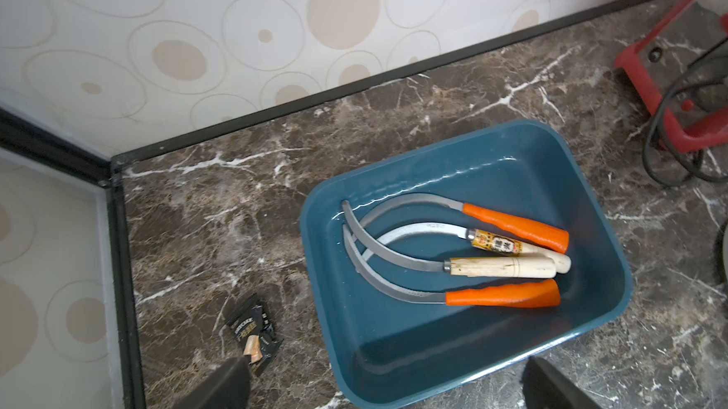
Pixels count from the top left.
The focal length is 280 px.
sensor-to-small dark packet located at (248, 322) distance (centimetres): 34.5
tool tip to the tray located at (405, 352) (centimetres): 28.0
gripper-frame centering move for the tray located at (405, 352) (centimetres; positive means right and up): [2.3, -21.5]
